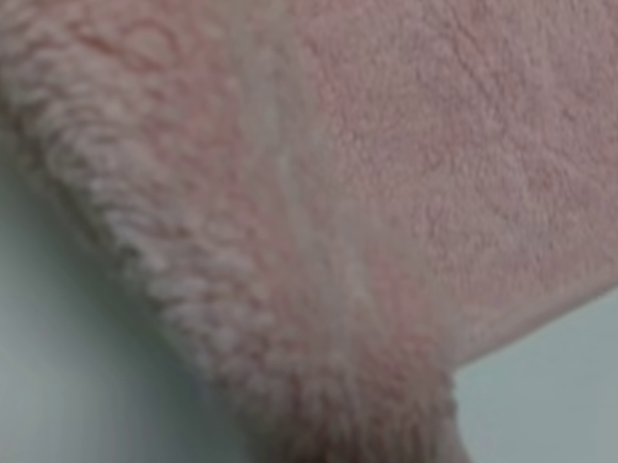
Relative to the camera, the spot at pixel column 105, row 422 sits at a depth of 25.9 cm.
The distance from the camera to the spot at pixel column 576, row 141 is 23.9 cm.
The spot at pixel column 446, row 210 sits 24.1 cm from the camera.
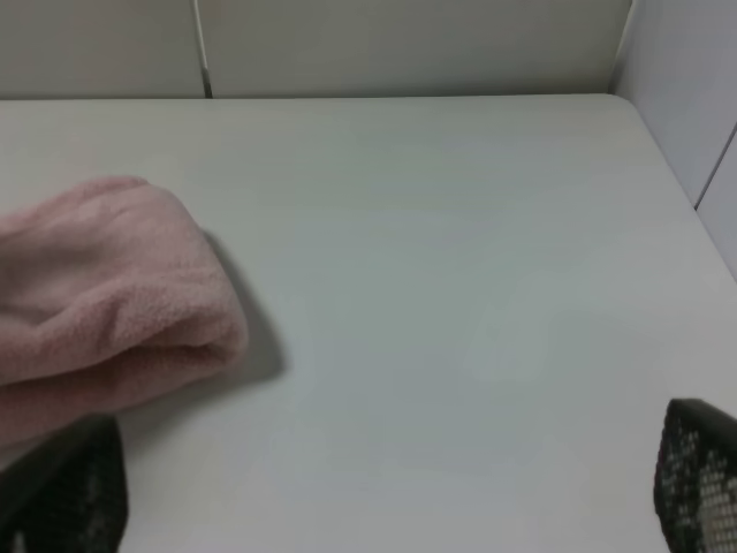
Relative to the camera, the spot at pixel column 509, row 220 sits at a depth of 56.7 cm.
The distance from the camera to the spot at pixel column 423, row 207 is 57.4 cm.
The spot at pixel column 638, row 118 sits 68.0 cm from the camera.
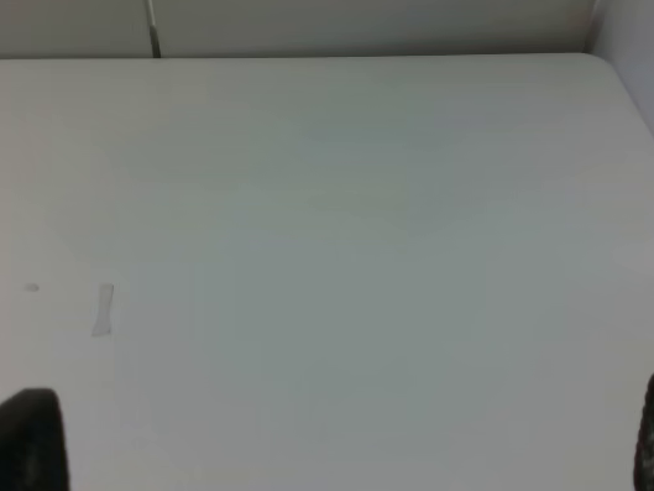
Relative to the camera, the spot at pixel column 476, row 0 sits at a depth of 71.4 cm.
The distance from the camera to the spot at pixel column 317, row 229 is 53.0 cm.
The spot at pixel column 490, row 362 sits 45.6 cm from the camera.
